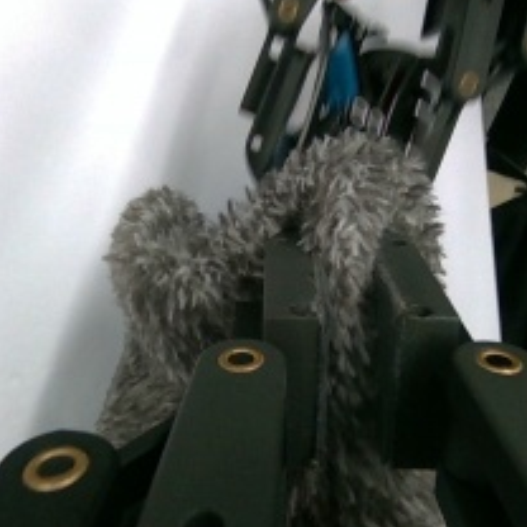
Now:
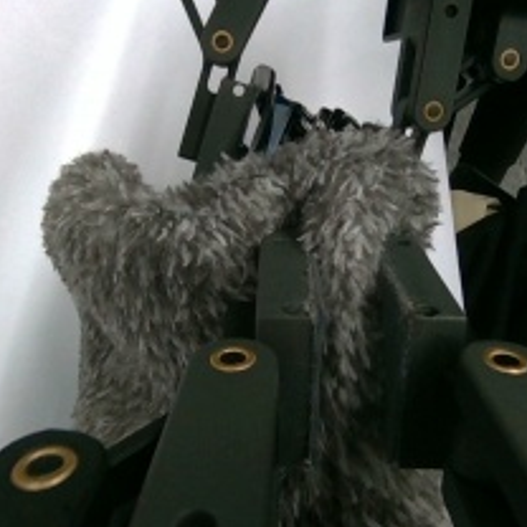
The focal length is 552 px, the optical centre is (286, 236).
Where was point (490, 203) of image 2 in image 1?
[517, 186]
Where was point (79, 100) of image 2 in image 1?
[125, 48]
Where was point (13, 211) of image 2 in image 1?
[58, 151]
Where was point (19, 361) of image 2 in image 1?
[60, 293]
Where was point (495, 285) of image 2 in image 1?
[521, 262]
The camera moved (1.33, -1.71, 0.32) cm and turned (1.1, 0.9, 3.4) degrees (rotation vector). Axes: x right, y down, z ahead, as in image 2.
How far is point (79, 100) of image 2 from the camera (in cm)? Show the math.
Match in image 1: (125, 48)
Lens distortion: small
With the camera's turn undone = (125, 48) rotated by (-1.1, -0.9, -3.4) degrees = (106, 69)
Parallax in y = 69 - 100 = -31 px
Pixels from centre = 69 - 236 = -167 px
Depth = (focal length * move down - pixels from centre * move ahead) / parallax = (552 * (-1.71) - (-167) * 0.32) / (-31) = (-943.92 - (-53.44)) / (-31) = -890.48 / (-31) = 28.7 cm
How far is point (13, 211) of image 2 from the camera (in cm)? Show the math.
Match in image 1: (58, 151)
Lens distortion: small
With the camera's turn undone = (58, 151) rotated by (-1.1, -0.9, -3.4) degrees = (44, 175)
Parallax in y = 175 - 211 = -36 px
Pixels from centre = 175 - 236 = -61 px
Depth = (focal length * move down - pixels from centre * move ahead) / parallax = (552 * (-1.71) - (-61) * 0.32) / (-36) = (-943.92 - (-19.52)) / (-36) = -924.4 / (-36) = 25.7 cm
